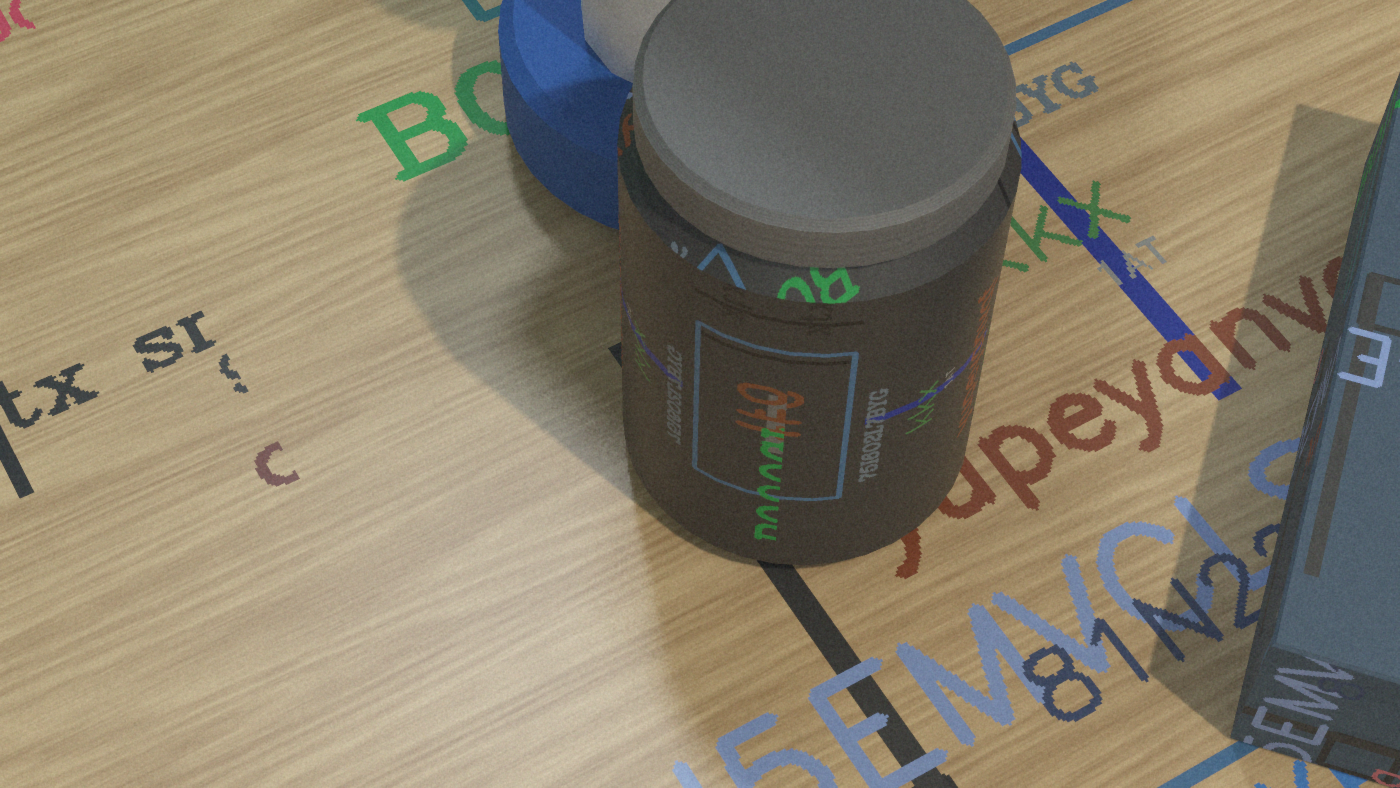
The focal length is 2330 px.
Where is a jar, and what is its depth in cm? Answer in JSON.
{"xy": [810, 264], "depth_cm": 45.8}
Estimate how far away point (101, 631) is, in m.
0.54
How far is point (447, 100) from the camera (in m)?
0.64
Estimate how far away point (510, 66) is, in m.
0.60
